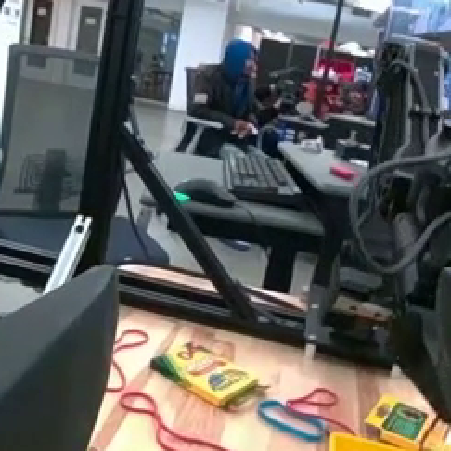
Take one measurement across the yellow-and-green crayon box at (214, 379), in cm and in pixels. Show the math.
Real size ≈ 10.4 cm
Endpoints: (165, 354), (250, 397)
Size in pixels = √((250 − 165)² + (397 − 354)²) = 95 px
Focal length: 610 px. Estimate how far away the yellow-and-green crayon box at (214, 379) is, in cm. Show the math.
Depth = focal length × real size ÷ size in pixels = 610 × 10.4 ÷ 95 = 66.8 cm
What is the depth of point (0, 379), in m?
0.07
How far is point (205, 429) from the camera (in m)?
0.56
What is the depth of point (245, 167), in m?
1.47
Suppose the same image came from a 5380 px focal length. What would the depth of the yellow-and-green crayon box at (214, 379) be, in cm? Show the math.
Depth = focal length × real size ÷ size in pixels = 5380 × 10.4 ÷ 95 = 589.0 cm
